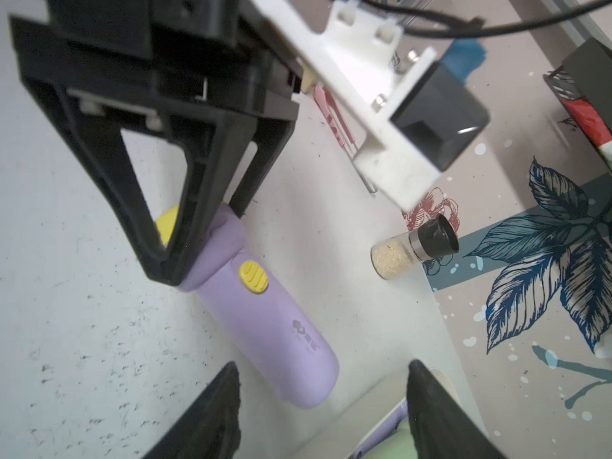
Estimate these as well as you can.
The surface at 388,156 has a depth from the camera of 0.095m.
In the depth comparison of the surface at 550,84 and the surface at 206,360, the closer one is the surface at 206,360.
In camera coordinates, the surface at 320,384 has a depth of 0.135m.
The surface at 552,87 appears at a camera distance of 0.351m.
The camera is separated from the surface at 245,419 by 0.225m.
